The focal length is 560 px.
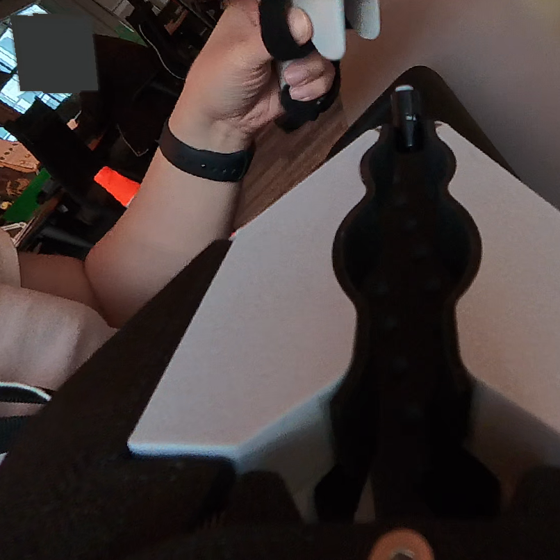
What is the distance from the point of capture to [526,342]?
0.074 meters

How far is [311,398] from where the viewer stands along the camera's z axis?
0.242 feet

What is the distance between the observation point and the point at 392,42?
17.73 inches

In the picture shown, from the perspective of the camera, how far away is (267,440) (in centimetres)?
7.1

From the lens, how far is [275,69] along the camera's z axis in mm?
352

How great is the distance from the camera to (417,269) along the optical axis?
0.221m

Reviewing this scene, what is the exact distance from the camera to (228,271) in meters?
0.094
